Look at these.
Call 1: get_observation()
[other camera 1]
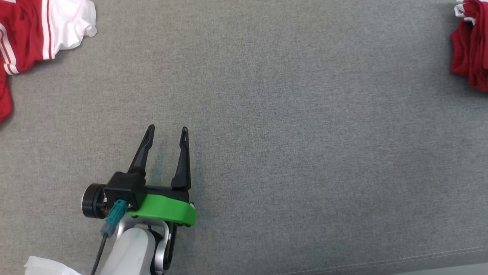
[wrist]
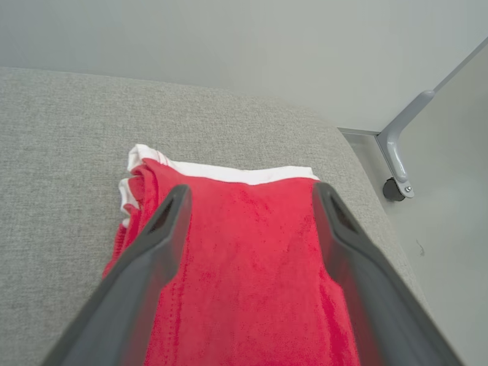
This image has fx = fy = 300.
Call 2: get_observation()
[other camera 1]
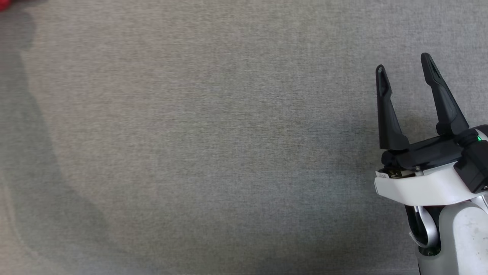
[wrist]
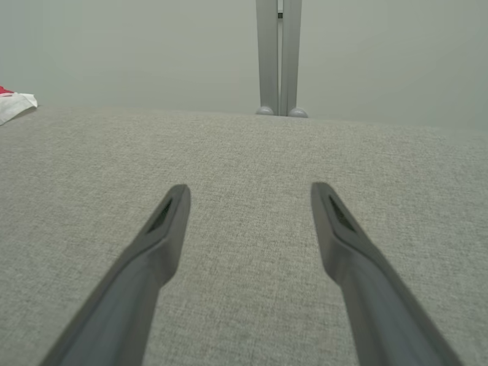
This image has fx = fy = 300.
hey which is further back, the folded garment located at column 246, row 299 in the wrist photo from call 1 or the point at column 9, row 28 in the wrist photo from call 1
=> point at column 9, row 28 in the wrist photo from call 1
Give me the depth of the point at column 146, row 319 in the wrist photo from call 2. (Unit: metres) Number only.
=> 0.071
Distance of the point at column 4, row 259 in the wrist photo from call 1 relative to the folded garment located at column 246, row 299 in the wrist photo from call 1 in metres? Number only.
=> 0.131
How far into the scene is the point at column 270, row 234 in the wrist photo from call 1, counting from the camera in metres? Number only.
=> 0.188
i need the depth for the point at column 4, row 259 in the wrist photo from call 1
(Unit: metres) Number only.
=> 0.159
